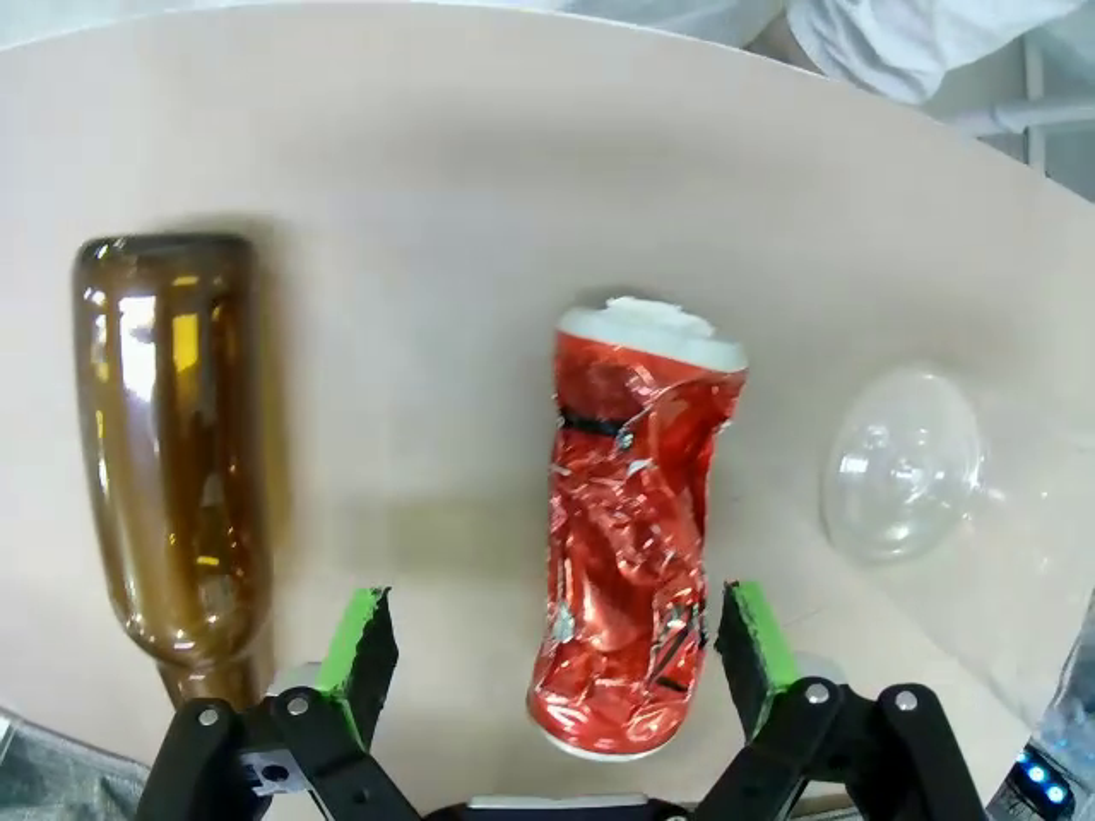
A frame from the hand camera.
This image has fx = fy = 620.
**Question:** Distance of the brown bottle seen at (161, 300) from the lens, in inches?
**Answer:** 5.0in.

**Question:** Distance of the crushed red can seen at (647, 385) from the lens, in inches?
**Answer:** 5.8in.

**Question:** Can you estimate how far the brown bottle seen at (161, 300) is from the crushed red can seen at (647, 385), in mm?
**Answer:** 120mm.

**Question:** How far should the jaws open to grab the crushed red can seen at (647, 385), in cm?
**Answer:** 4.3cm.

